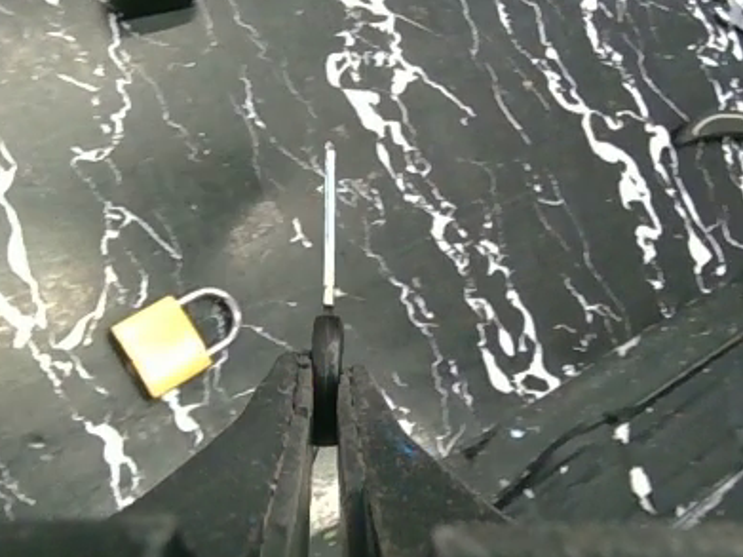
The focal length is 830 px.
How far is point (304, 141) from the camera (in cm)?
42.4
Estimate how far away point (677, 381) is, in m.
0.489
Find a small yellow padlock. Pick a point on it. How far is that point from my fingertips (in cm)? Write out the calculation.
Where the fingertips would meet: pixel (323, 376), depth ≈ 14.9 cm
Small yellow padlock: pixel (164, 346), depth ≈ 35.8 cm
Forward = object depth - fingertip depth = 35.8 - 14.9 = 20.9 cm
Right of the fingertips ≈ -7.2 cm
Down from the fingertips ≈ 1.2 cm
Straight-line distance = √(forward² + right² + down²) = √(20.9² + (-7.2)² + 1.2²) = 22.1 cm
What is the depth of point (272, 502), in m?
0.083
